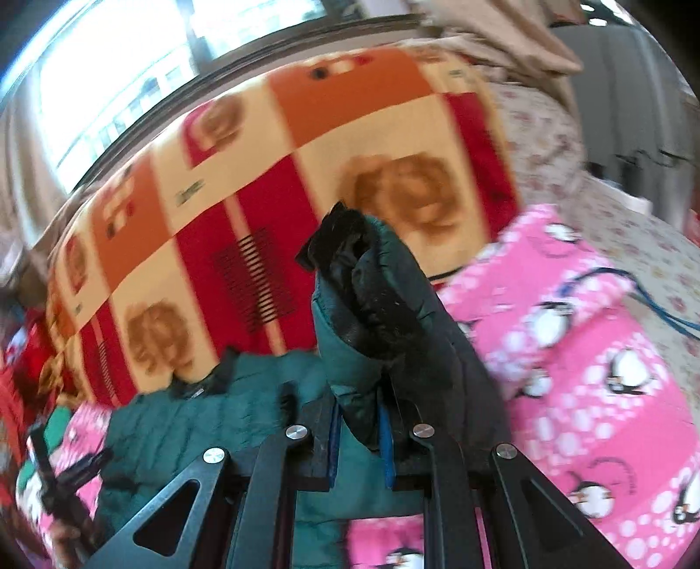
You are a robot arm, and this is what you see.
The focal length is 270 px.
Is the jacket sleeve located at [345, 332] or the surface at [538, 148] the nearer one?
jacket sleeve located at [345, 332]

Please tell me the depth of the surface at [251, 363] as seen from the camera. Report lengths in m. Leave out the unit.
0.38

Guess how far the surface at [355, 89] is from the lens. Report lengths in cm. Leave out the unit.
32

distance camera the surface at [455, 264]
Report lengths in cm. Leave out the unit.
36

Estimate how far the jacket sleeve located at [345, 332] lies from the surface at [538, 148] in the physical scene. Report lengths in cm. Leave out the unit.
54

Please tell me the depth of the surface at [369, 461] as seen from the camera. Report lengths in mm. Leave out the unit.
205

